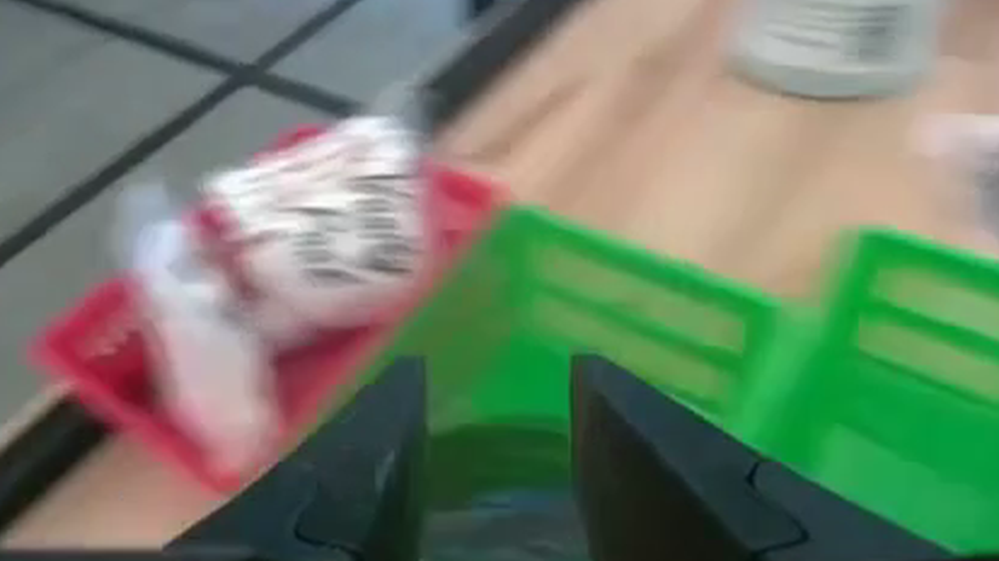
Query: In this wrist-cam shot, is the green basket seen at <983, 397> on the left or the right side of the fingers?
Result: Right.
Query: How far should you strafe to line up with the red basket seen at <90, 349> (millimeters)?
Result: Left: 143 millimeters.
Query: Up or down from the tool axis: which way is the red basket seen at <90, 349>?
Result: Down.
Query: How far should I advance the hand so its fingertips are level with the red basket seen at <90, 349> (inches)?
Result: Approximately 6.7 inches.
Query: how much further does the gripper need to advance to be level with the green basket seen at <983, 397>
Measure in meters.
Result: Approximately 0.138 meters.
